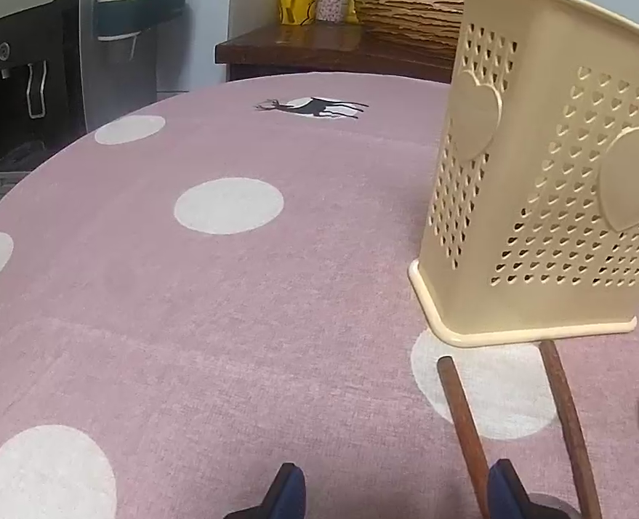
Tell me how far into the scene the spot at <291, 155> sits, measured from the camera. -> About 13.5 inches from the camera.
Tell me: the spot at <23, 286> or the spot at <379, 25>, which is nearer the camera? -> The nearer one is the spot at <23, 286>.
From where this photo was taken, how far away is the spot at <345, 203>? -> The depth is 11.3 inches.
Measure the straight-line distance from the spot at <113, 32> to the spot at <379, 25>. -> 18.0 inches or so.
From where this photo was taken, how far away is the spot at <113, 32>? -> It's 23.5 inches away.
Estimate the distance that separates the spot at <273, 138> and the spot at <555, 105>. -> 10.9 inches or so.
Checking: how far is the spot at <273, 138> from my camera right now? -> Depth: 14.6 inches.
